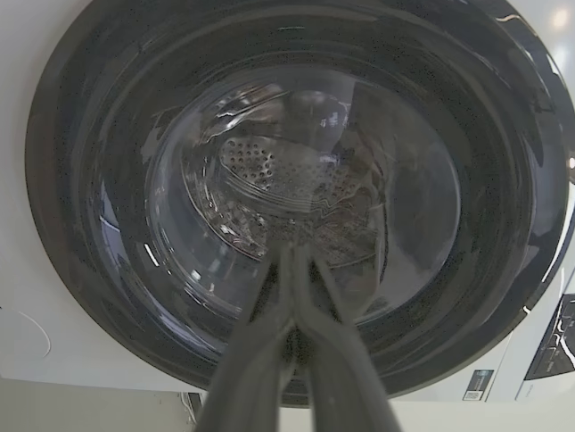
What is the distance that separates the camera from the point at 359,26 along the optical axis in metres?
0.30

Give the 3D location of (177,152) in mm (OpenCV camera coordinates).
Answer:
(-102, -59, 394)

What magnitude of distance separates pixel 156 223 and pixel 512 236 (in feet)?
1.10

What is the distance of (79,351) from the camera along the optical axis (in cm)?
58.2

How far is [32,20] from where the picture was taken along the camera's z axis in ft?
1.06

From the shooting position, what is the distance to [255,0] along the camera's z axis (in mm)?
285

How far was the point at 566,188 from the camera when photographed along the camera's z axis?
34.4 centimetres

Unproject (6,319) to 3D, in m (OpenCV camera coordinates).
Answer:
(-0.360, 0.133, 0.554)

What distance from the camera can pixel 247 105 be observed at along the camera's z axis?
371 millimetres

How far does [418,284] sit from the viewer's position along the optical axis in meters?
0.45

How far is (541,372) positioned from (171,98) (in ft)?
1.77

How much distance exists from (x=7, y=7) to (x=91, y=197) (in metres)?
0.17

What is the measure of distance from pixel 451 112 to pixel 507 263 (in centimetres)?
15.9

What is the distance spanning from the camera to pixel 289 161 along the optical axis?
41.1cm

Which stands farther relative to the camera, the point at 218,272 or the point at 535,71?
the point at 218,272

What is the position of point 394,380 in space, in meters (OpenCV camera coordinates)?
(0.118, 0.182, 0.481)

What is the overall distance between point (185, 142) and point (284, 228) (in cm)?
13.8

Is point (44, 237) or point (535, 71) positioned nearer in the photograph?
point (535, 71)

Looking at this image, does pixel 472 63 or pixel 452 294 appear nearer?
pixel 472 63

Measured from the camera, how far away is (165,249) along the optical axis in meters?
0.45

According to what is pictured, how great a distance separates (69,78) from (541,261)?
42.7 centimetres
